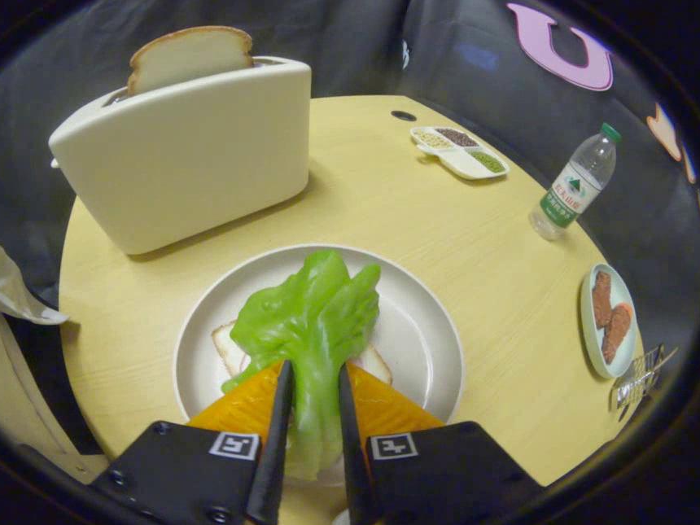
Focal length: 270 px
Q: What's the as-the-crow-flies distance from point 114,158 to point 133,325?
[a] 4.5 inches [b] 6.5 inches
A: [b]
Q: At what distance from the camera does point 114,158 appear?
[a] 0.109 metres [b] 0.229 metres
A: [a]
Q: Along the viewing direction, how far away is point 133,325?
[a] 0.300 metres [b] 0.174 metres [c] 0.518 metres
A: [b]
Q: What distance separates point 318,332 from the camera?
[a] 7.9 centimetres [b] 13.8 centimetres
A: [b]
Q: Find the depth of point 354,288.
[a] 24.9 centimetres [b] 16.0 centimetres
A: [b]
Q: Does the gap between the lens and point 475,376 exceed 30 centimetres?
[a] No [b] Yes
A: [a]
